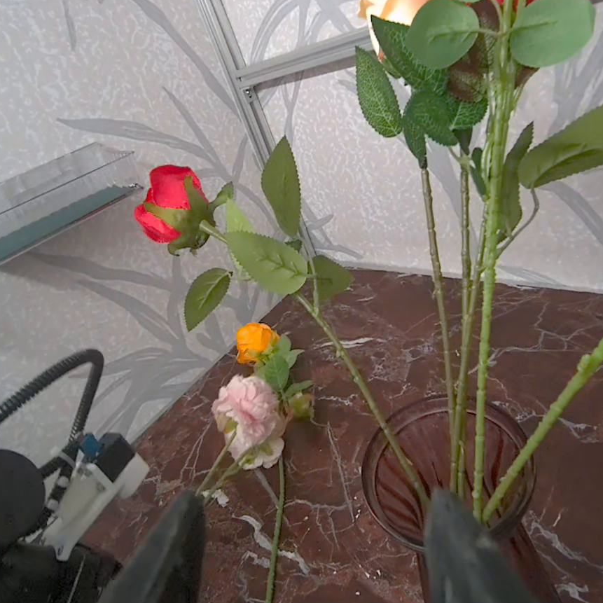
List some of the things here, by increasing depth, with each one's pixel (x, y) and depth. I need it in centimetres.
red rose: [167, 190]; 36.5 cm
pink flower: [247, 410]; 54.8 cm
orange flower: [253, 340]; 76.4 cm

